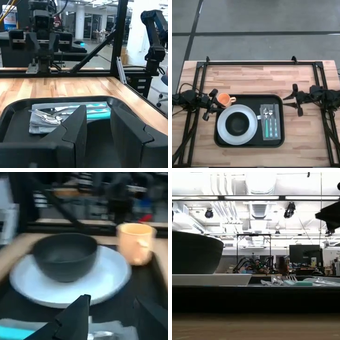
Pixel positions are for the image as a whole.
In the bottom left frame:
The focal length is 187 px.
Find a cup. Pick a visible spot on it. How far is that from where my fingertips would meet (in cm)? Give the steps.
Where the fingertips would meet: at (115, 306), depth: about 10.9 cm
Cup: at (135, 241), depth: about 42.9 cm
Ahead = object depth - fingertip depth = 42.9 - 10.9 = 32.0 cm
Right of the fingertips: about 7.7 cm
Down from the fingertips: about -9.5 cm
Distance = sqrt(ahead^2 + right^2 + down^2) = sqrt(32.0^2 + 7.7^2 + (-9.5)^2) = 34.3 cm
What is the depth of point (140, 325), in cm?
9.6
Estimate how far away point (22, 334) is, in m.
0.281
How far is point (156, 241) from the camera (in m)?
0.615
